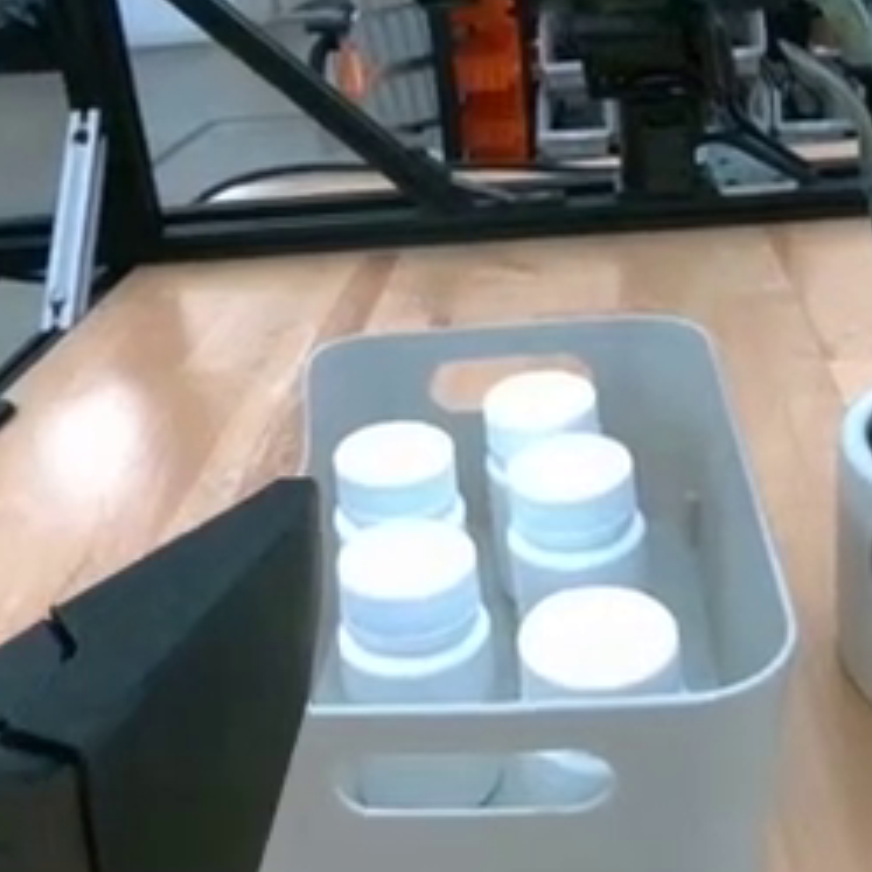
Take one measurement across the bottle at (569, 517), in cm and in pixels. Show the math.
Actual size: about 3.8 cm
Endpoints: (510, 530), (637, 503)
Size in pixels = sqrt((637 - 510)^2 + (530 - 503)^2) = 130 px
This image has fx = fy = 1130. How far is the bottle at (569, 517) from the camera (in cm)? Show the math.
Distance = focal length * actual size / size in pixels = 1130 * 3.8 / 130 = 33.0 cm
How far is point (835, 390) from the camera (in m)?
0.506
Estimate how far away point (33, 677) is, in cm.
6.6
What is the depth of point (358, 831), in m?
0.238
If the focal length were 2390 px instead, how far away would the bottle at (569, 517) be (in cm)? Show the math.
Distance = focal length * actual size / size in pixels = 2390 * 3.8 / 130 = 69.9 cm
